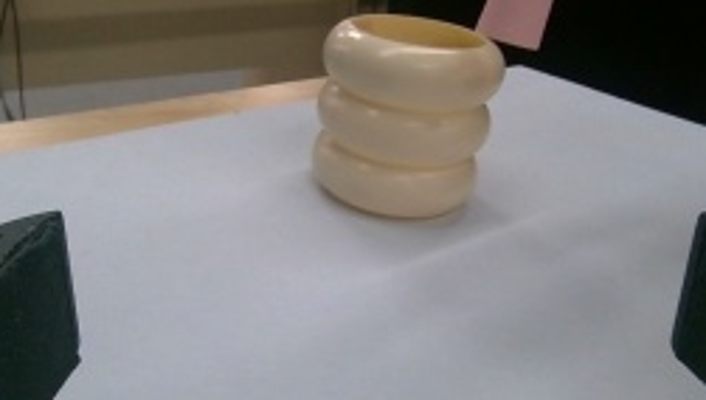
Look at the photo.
Question: Please determine how far apart the spot at (372,1) and the cup near (406,116) are. No need to be exact.
Answer: ~1770 mm

Question: The spot at (54,345) or the spot at (423,302): which one is nearer the camera?
Answer: the spot at (54,345)

Question: Say the depth of the spot at (372,1). No need to be exact.
Answer: ~1999 mm

